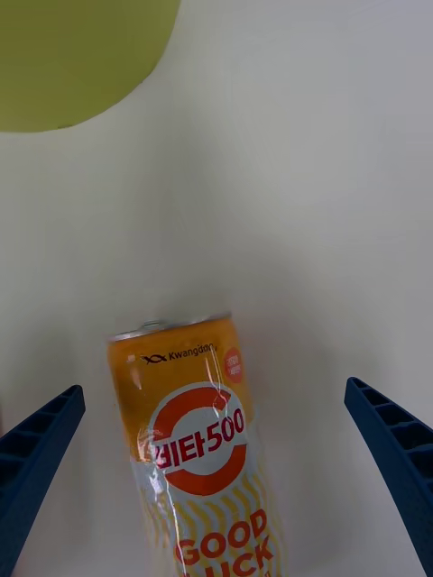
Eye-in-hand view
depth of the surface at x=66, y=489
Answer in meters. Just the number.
0.169
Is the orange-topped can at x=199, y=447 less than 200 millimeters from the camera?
Yep
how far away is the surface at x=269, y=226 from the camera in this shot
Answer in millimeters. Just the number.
175
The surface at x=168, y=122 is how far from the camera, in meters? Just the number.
0.181
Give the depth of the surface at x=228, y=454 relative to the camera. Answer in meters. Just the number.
0.119
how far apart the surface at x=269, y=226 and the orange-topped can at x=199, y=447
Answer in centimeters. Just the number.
10.7
